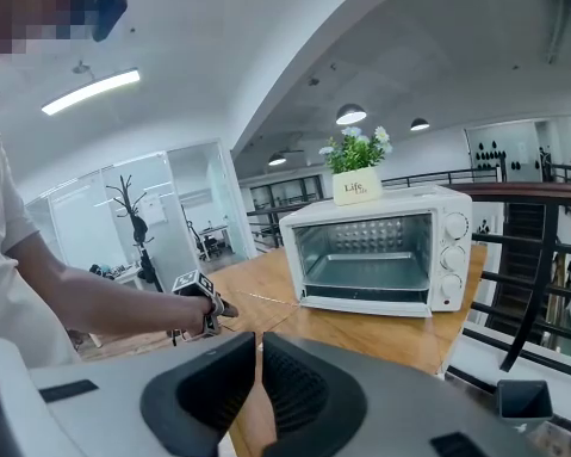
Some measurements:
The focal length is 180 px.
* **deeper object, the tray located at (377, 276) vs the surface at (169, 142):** the surface at (169, 142)
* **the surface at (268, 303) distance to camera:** 1.9 feet
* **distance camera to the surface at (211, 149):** 10.0 feet
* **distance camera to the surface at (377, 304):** 1.3 feet
